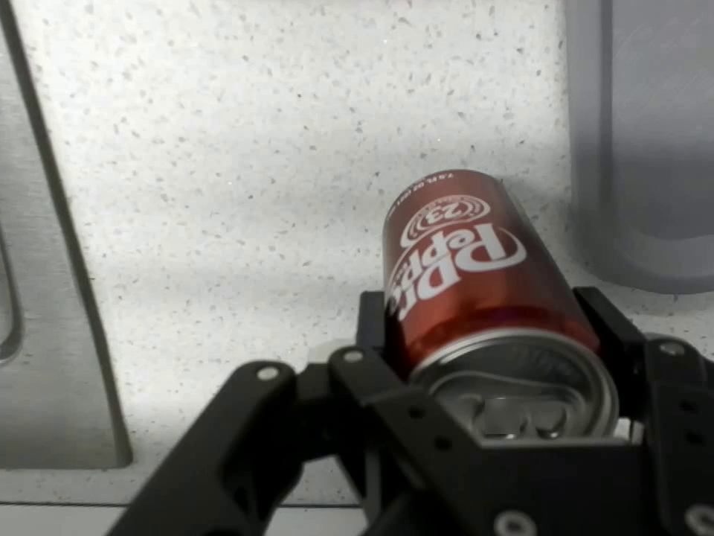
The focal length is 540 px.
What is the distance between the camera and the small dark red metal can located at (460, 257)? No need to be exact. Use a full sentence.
The distance between the lens and the small dark red metal can located at (460, 257) is 6 in.
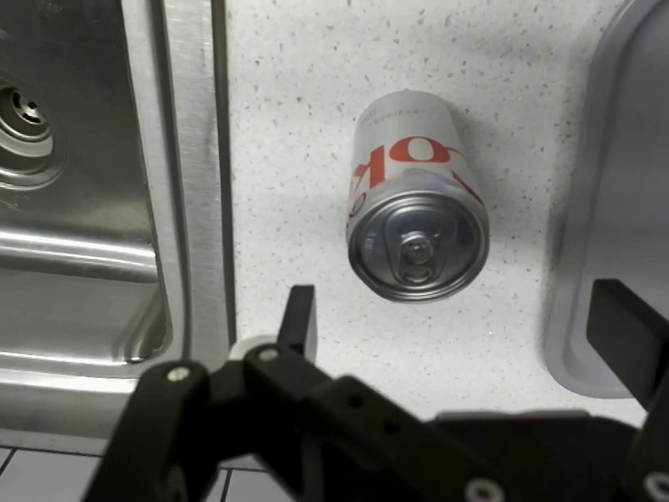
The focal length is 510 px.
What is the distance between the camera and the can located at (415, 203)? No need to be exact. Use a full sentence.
The distance between the lens and the can located at (415, 203) is 7 in.
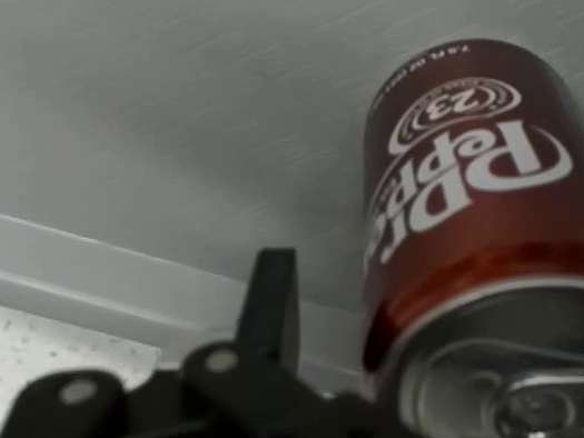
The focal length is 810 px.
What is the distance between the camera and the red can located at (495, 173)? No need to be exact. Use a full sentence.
The distance between the lens and the red can located at (495, 173) is 6 in.
